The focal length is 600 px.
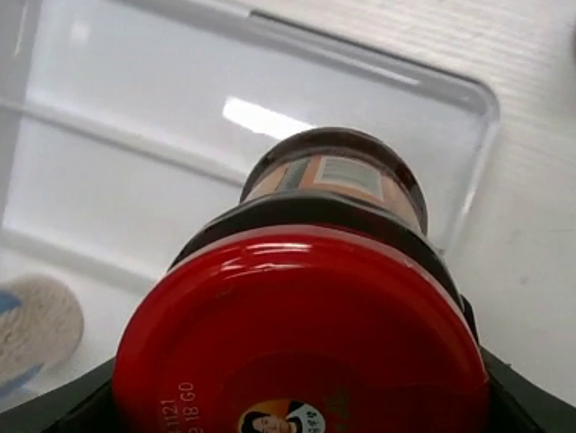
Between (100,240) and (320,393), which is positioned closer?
(320,393)

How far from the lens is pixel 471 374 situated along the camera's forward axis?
0.097 metres

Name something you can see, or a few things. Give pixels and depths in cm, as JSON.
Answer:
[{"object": "held jar", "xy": [300, 390], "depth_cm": 9.8}]

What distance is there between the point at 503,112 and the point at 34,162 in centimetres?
27.8

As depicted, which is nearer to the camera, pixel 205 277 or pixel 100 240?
pixel 205 277

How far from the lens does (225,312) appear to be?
0.096 metres

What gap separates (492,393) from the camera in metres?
0.100

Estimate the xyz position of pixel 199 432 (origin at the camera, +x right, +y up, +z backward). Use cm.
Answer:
(-1.6, -3.8, -10.3)

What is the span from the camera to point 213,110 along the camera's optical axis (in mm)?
354

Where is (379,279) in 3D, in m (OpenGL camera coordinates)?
(0.014, -0.010, -0.093)

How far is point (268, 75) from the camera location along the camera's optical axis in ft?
1.133

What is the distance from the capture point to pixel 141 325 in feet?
0.328

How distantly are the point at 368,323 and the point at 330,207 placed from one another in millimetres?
26

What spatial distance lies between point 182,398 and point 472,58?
0.921ft

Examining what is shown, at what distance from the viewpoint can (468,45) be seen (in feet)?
1.074

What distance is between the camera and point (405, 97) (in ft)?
1.086

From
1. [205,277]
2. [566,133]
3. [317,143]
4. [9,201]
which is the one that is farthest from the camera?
[9,201]

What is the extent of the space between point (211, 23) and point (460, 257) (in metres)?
0.191
